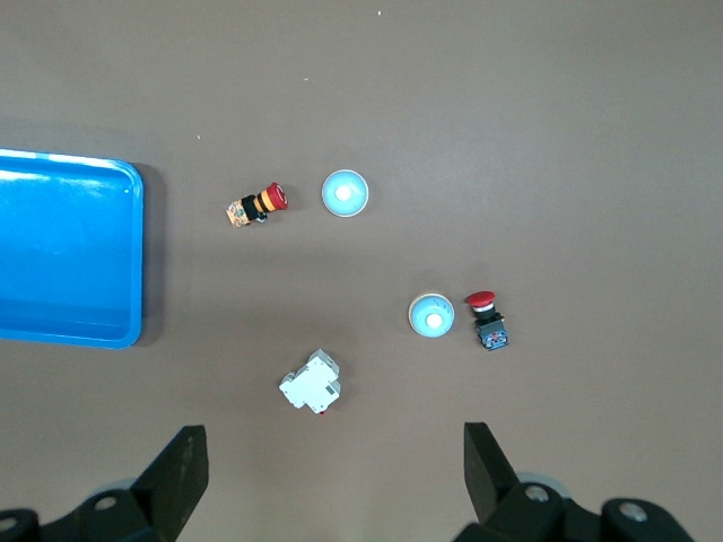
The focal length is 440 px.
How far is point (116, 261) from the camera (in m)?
0.625
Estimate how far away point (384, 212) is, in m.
0.611
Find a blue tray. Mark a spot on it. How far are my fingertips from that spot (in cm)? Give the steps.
Where the fingertips would meet: at (335, 431), depth ≈ 16.4 cm
Blue tray: at (71, 209), depth ≈ 61.5 cm
Forward = object depth − fingertip depth = 61.5 − 16.4 = 45.1 cm
Right of the fingertips ≈ -40.4 cm
Down from the fingertips ≈ -15.0 cm
Total distance = √(forward² + right² + down²) = √(45.1² + (-40.4)² + (-15.0)²) = 62.4 cm
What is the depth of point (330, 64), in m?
0.582
